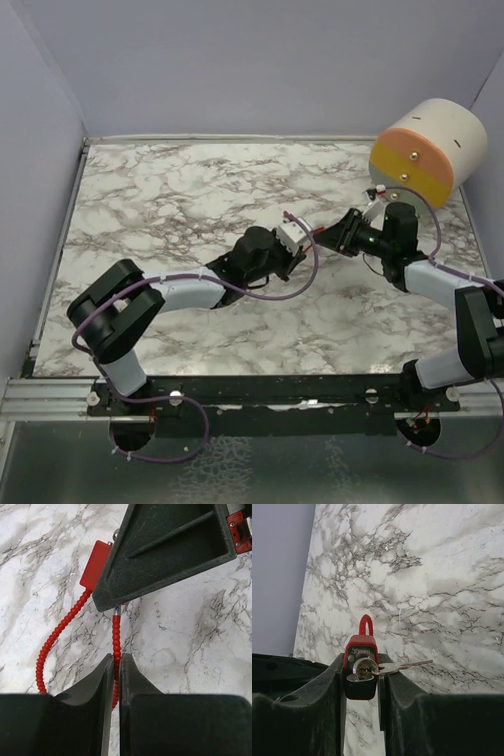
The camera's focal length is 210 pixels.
How far off is the red padlock located at (361, 672) from the hand's fingertips? Report lengths in inches. Digits only. 1.3
